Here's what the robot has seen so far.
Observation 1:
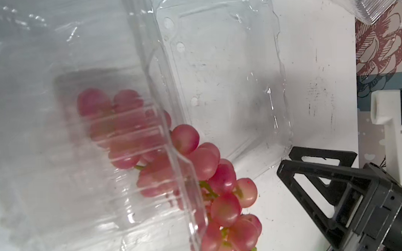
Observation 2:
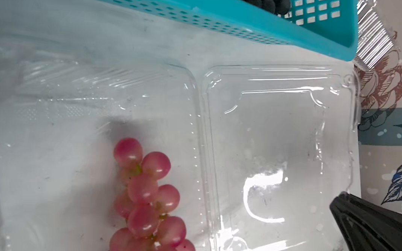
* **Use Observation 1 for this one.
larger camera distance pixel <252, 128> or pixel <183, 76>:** pixel <252, 128>
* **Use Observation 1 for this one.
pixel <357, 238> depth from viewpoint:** 0.186 metres
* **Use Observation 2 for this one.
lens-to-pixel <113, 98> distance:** 0.197 metres
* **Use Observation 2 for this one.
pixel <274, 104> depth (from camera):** 0.325 metres
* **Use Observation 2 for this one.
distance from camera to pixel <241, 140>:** 0.283 metres
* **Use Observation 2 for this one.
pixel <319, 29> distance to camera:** 0.268 metres
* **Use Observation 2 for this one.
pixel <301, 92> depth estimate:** 0.372 metres
